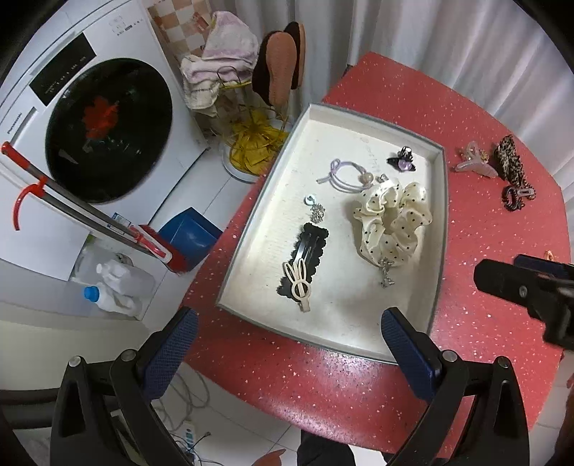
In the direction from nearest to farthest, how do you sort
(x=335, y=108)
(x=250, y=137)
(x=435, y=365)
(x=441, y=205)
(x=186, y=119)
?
(x=435, y=365)
(x=441, y=205)
(x=335, y=108)
(x=186, y=119)
(x=250, y=137)

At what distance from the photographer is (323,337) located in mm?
212

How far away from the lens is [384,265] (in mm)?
222

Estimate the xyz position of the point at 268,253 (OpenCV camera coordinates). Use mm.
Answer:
(-22, 9, 240)

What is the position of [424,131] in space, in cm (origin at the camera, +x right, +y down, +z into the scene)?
(23.4, -19.8, 29.5)

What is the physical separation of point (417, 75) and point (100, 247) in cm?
123.6

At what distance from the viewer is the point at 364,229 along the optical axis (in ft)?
0.706

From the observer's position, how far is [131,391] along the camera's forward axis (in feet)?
0.146

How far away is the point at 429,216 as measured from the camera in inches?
7.50

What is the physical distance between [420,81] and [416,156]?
29.9 cm

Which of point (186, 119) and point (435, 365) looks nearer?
point (435, 365)

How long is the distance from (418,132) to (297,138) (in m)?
0.213

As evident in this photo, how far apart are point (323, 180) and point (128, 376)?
0.261 metres

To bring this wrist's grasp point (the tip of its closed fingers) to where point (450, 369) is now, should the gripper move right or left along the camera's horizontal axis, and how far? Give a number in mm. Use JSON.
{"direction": "right", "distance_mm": 58}

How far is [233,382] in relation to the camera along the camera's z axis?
0.660 feet

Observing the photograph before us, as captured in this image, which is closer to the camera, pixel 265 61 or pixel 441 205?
pixel 441 205

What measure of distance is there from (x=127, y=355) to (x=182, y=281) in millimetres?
853

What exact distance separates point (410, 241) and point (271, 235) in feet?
0.497

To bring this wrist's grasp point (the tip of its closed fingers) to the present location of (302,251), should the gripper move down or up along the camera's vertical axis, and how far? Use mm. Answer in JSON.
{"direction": "up", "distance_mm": 28}

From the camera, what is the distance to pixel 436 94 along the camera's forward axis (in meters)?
0.335

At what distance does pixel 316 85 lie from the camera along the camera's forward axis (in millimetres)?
687

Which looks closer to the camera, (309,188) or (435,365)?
(435,365)

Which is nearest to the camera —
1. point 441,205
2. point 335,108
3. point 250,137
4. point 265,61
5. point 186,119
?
point 441,205

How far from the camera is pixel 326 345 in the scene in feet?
0.666

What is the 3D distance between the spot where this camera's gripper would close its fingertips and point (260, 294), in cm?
10.4

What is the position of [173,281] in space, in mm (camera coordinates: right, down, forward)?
(-478, 150, 822)

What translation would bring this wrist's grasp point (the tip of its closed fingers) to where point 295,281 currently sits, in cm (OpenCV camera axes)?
(0.7, 0.2, 9.2)
